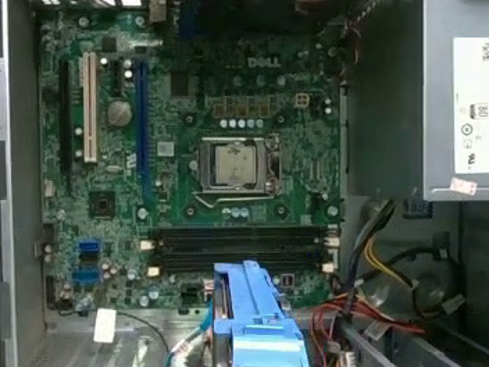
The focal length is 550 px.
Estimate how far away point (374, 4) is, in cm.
38.9
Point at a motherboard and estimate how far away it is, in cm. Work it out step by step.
Location: (189, 143)
Edge pixels: (189, 6), (193, 310)
Size in the image = √((193 - 189)² + (310 - 6)²) = 304 px
True size ≈ 24.4 cm
Distance = focal length · true size / size in the image = 550 · 24.4 / 304 = 44.1 cm
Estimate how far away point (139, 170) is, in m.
0.440
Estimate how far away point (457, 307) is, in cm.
45.8
